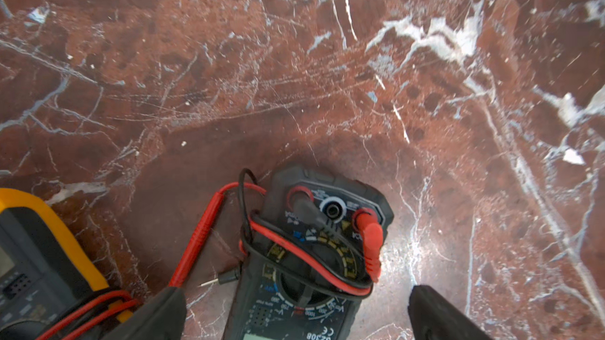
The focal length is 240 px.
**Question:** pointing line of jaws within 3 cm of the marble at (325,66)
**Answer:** no

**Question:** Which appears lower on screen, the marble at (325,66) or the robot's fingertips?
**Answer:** In the picture, the robot's fingertips appear lower than the marble at (325,66).

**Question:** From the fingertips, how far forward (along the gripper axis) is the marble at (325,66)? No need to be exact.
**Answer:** 12 cm more.

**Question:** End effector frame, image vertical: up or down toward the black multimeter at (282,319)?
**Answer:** Move the hand down.

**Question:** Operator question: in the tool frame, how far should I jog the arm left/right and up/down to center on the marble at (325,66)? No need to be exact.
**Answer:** Shift 2 cm to the right and 7 cm up.

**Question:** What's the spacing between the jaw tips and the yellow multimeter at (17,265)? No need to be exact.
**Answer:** 14 cm.

